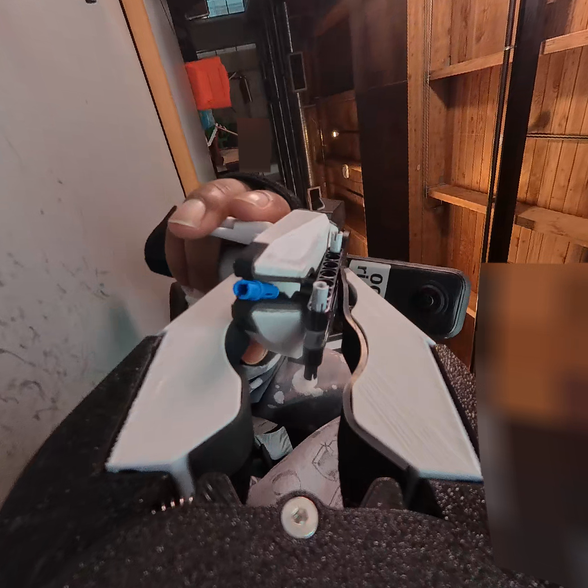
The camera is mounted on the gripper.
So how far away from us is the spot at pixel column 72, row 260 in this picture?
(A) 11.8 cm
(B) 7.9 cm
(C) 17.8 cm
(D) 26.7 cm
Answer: (C) 17.8 cm
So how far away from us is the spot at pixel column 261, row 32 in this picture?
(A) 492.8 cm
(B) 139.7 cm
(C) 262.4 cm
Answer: (A) 492.8 cm
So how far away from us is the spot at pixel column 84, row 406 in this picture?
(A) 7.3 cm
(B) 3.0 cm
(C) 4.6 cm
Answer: (A) 7.3 cm
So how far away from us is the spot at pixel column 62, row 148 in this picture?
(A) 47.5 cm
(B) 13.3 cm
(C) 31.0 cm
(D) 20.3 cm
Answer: (D) 20.3 cm
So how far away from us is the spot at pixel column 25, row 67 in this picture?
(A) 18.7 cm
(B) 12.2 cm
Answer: (A) 18.7 cm
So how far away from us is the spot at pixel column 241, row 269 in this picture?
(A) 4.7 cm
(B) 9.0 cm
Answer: (B) 9.0 cm
